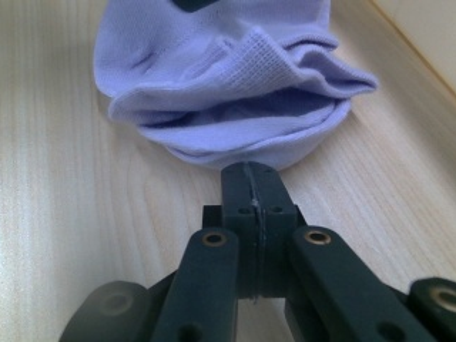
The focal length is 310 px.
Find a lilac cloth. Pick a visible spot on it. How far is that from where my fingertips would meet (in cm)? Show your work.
Where the fingertips would meet: at (243, 188), depth ≈ 11.2 cm
Lilac cloth: at (227, 80), depth ≈ 9.1 cm
Forward = object depth - fingertip depth = 9.1 - 11.2 = -2.1 cm
Right of the fingertips ≈ -0.6 cm
Down from the fingertips ≈ -3.3 cm
Straight-line distance = √(forward² + right² + down²) = √((-2.1)² + (-0.6)² + (-3.3)²) = 4.0 cm
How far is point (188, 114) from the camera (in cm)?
10.3
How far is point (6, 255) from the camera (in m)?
0.11
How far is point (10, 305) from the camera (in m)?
0.10
